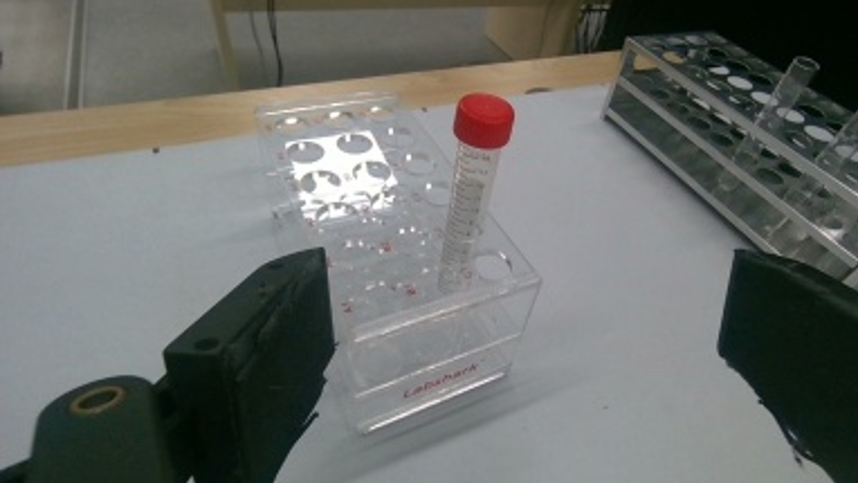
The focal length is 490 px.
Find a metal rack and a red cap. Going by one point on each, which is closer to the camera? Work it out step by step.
Metal rack: at (692, 88), depth ≈ 35.4 cm
Red cap: at (484, 111), depth ≈ 17.0 cm
Compare the depths: 17.0 < 35.4
Closer to the camera: red cap
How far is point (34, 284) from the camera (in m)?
0.243
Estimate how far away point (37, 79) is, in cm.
152.6
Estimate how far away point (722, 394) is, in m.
0.256
